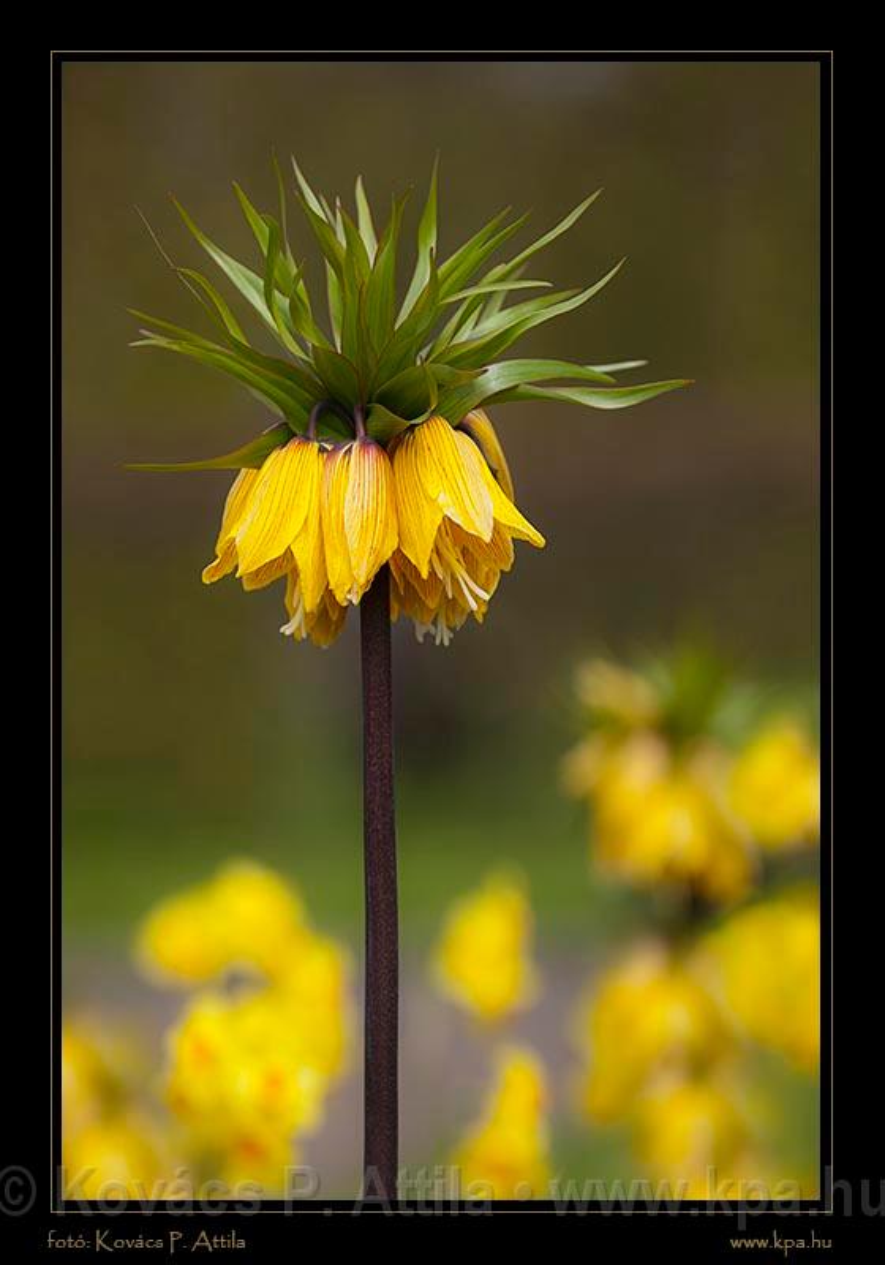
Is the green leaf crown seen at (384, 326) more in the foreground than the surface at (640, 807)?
Yep
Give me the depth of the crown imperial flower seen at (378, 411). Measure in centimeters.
62.1
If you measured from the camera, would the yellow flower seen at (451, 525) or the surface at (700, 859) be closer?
yellow flower seen at (451, 525)
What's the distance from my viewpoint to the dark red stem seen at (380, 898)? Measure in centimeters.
60.4
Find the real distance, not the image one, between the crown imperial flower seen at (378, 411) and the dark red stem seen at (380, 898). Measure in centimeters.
13.9
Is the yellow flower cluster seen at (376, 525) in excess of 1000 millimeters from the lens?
Nope
